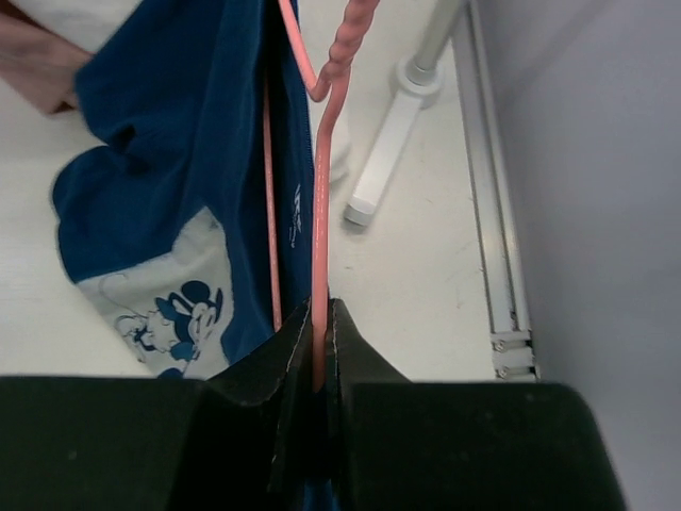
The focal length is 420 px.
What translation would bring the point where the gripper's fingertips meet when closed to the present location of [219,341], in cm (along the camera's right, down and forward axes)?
(-10.6, 5.7, 23.6)

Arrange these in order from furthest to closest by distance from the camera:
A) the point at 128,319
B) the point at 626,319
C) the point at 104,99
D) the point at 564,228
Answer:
1. the point at 564,228
2. the point at 128,319
3. the point at 626,319
4. the point at 104,99

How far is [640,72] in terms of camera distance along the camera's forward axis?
13.17 inches

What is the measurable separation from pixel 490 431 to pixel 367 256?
41.5 cm

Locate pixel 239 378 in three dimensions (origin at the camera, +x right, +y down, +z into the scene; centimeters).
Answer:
(-1.9, 2.2, 7.8)

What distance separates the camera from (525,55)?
473mm

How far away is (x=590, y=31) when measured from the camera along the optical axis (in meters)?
0.381

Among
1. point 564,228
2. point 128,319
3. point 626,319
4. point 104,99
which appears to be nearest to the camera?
point 104,99

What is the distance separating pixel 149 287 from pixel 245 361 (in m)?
0.337

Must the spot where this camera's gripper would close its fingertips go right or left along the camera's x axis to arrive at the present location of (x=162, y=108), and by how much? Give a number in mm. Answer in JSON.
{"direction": "left", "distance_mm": 142}

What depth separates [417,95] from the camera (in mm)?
453

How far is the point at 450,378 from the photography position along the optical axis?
43.9 centimetres

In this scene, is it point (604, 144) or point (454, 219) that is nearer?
point (604, 144)

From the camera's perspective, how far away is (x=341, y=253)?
44.3 centimetres

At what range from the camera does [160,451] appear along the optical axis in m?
0.031

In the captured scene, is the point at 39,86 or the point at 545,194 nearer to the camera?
the point at 39,86

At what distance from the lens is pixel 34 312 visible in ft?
1.306

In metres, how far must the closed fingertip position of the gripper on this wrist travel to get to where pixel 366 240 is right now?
0.304

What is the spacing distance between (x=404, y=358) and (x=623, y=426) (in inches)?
8.16

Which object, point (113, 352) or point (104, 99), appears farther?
point (113, 352)

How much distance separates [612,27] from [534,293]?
270 millimetres

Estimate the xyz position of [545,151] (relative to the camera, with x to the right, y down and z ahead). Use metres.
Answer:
(0.222, -0.120, 0.450)

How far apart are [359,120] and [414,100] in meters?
0.064

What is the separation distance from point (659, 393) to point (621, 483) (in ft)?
0.367

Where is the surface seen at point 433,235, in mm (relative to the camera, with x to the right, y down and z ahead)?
(102, -29, 459)

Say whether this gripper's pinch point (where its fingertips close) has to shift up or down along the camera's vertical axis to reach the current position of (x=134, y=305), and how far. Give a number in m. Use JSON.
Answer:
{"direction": "down", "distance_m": 0.024}

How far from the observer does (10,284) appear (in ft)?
1.308
